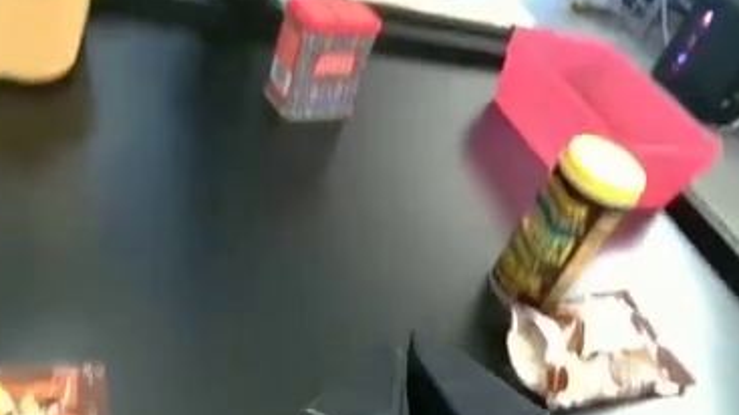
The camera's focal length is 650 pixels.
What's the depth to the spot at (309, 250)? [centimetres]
40.7 cm
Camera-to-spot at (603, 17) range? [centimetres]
380.3 cm
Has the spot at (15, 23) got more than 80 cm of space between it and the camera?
No
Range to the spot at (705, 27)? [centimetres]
325.2 cm
